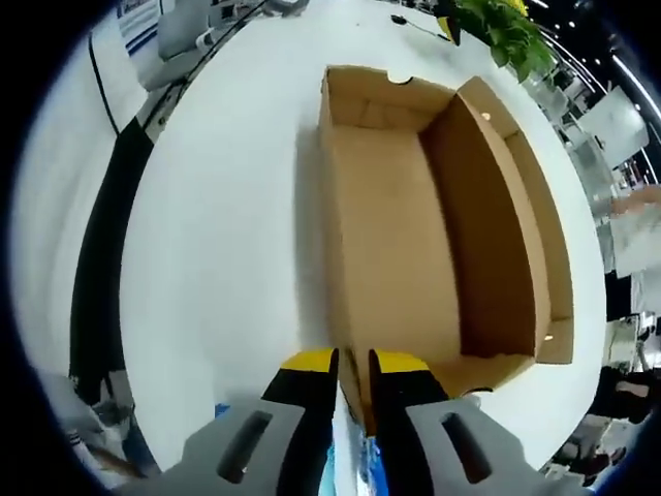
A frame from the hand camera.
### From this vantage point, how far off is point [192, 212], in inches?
7.2

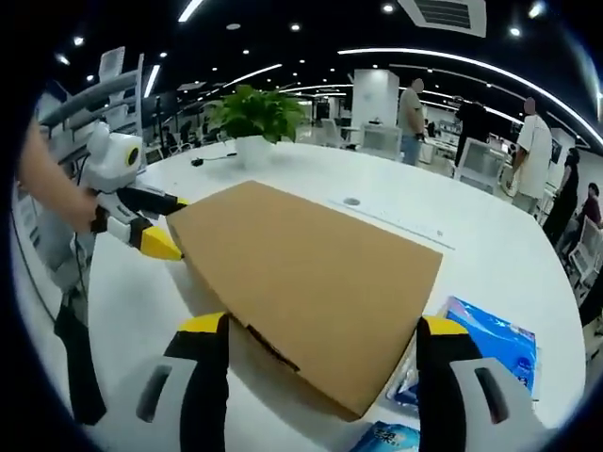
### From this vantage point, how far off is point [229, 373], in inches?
5.5

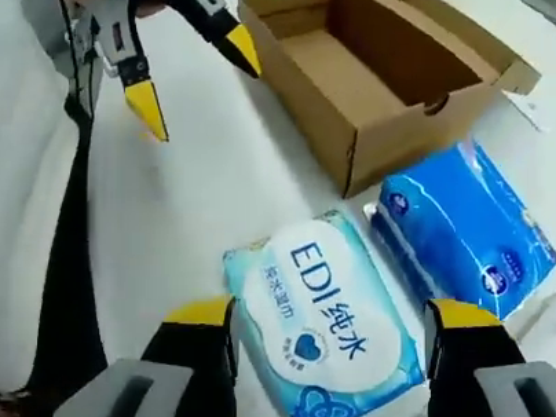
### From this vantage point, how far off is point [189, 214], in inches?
10.4

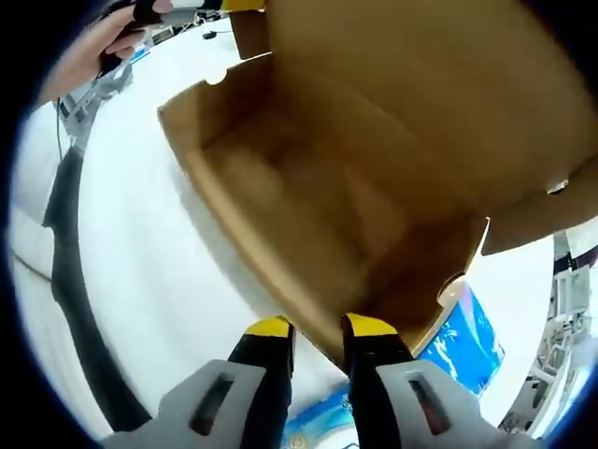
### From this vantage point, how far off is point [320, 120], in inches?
7.6

